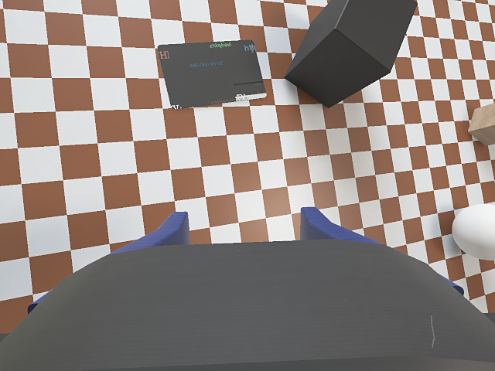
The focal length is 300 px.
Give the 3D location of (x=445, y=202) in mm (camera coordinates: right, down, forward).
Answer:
(218, 19, 334)

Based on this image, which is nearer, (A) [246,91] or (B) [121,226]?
(B) [121,226]

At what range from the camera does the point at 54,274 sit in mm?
208

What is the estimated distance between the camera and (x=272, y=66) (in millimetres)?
279

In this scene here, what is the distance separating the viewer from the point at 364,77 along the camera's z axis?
237 mm

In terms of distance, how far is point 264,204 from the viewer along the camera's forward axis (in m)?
0.264

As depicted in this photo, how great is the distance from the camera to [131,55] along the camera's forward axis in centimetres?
23.9

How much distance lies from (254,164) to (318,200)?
0.230 ft

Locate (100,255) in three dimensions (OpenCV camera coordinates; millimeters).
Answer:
(-106, 50, 219)

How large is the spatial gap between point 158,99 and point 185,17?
0.253 ft

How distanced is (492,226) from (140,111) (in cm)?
33.2

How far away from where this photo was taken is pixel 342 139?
297 mm

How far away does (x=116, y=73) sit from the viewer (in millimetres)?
234

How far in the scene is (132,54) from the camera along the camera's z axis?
0.239m

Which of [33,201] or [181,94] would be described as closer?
[33,201]

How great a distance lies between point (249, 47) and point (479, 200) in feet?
1.021

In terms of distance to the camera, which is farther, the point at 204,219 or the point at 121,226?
the point at 204,219

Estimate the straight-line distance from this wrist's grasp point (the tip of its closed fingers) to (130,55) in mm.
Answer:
190

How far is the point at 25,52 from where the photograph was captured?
21.5 cm

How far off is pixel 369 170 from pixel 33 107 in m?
0.290

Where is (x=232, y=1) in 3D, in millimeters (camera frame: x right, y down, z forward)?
(-14, -165, 272)

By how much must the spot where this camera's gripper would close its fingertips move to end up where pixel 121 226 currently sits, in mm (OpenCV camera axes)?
(-92, 12, 102)

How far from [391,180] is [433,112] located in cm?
10.3
